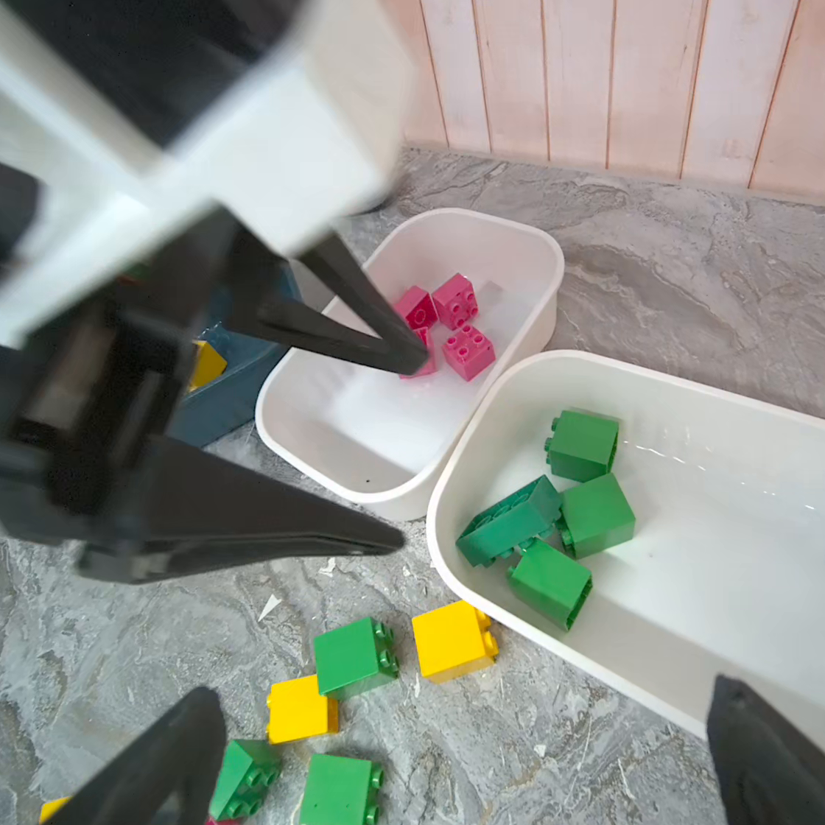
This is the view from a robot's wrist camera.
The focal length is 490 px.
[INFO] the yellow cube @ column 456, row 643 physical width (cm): 4.3
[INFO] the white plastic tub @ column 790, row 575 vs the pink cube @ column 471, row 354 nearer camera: white plastic tub
